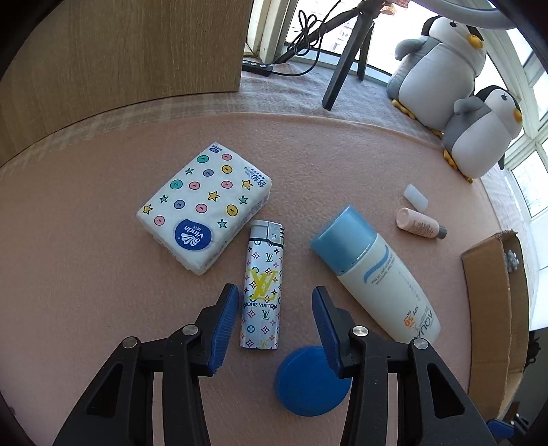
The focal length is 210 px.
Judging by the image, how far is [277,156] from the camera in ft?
0.583

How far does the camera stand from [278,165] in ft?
0.570

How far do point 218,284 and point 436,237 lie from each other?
0.219 meters

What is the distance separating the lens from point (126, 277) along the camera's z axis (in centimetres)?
11.5

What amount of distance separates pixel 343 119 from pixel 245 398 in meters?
0.296

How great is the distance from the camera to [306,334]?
0.128m

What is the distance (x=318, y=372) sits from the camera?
10.7cm

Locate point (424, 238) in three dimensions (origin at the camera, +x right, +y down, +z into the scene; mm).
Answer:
(159, 5, 183)

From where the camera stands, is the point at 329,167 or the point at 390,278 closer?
the point at 390,278

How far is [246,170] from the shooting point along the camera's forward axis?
0.429 ft

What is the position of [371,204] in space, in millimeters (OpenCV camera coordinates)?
(90, -27, 181)

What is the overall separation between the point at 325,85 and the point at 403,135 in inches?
5.64

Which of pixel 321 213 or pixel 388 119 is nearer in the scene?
pixel 321 213

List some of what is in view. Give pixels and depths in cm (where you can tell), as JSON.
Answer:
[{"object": "lighter", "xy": [262, 288], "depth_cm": 12.3}, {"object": "small pink bottle", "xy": [419, 227], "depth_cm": 16.7}, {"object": "sunscreen bottle", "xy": [373, 278], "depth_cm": 12.3}, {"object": "blue lid", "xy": [308, 377], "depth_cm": 10.5}, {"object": "loose clear cap", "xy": [415, 198]}, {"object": "tissue pack", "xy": [205, 206], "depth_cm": 11.5}]

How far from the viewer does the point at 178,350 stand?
0.064 metres

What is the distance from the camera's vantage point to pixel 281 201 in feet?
0.528

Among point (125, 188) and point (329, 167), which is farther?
point (329, 167)

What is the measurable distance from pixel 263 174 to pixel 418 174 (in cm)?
22.1
